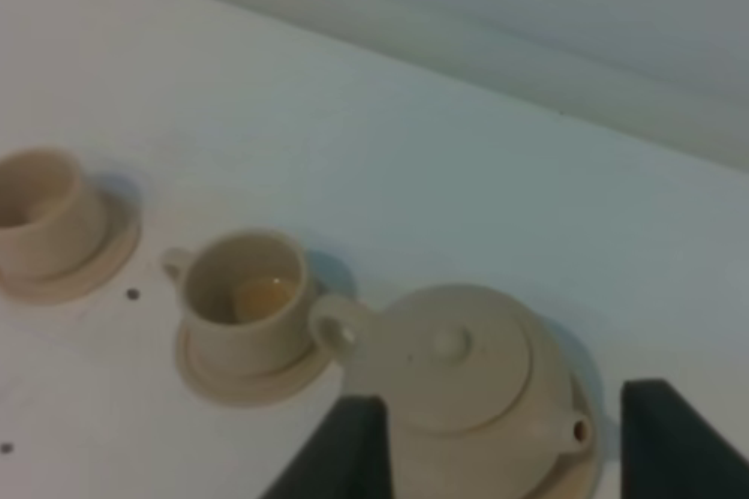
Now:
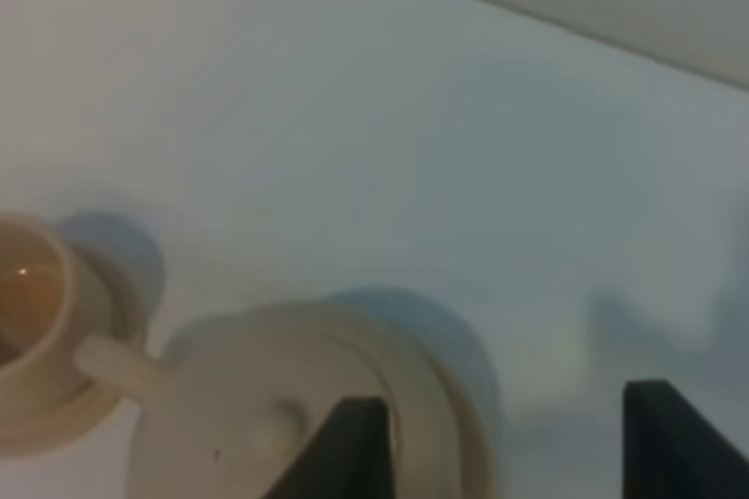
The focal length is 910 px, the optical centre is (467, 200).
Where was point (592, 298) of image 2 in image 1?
[677, 329]
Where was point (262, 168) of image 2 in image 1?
[431, 228]
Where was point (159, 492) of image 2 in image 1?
[371, 384]
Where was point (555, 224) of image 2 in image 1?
[648, 276]
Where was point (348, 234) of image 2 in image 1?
[491, 275]
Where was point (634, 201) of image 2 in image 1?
[711, 264]
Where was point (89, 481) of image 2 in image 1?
[299, 426]
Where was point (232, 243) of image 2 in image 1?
[407, 276]
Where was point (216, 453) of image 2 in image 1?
[411, 358]
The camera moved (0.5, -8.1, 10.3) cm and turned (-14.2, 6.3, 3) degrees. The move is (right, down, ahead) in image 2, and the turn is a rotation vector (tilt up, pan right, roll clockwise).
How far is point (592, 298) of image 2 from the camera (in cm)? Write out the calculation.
Same point in image 1: (677, 329)
Lens distortion: small
Without the rotation = (677, 329) rotated by (14.2, -6.3, -3) degrees = (573, 93)
Disparity in y = 93 - 298 = -205 px
Pixels from centre = 93 - 200 = -107 px
Depth = (focal length · move down - pixels from centre · move ahead) / disparity = (910 · (-8.1) - (-107) · 10.3) / (-205) = (-7371 - (-1102.1)) / (-205) = -6268.9 / (-205) = 30.6 cm
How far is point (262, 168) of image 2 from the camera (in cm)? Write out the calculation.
Same point in image 1: (431, 228)
Lens distortion: small
Without the rotation = (431, 228) rotated by (14.2, -6.3, -3) degrees = (323, 3)
Disparity in y = 3 - 168 = -165 px
Pixels from centre = 3 - 200 = -197 px
Depth = (focal length · move down - pixels from centre · move ahead) / disparity = (910 · (-8.1) - (-197) · 10.3) / (-165) = (-7371 - (-2029.1)) / (-165) = -5341.9 / (-165) = 32.4 cm
